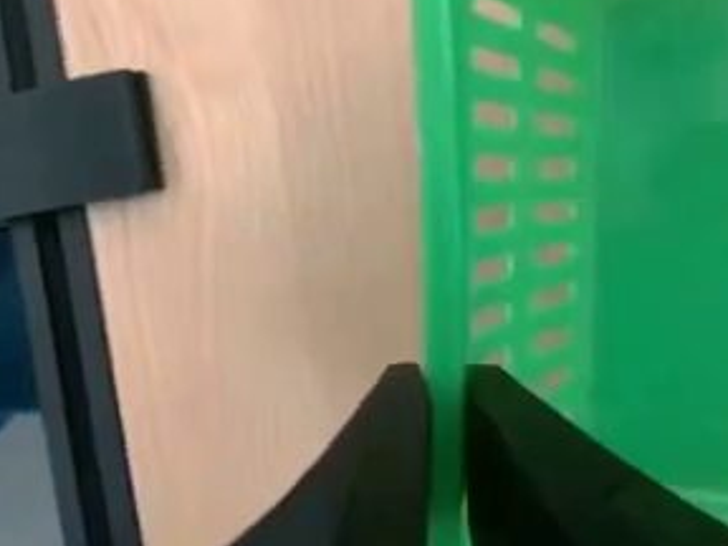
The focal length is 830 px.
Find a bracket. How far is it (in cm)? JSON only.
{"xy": [34, 152], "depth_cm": 16.9}
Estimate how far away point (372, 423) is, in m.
0.09
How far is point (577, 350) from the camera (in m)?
0.16
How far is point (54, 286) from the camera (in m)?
0.18
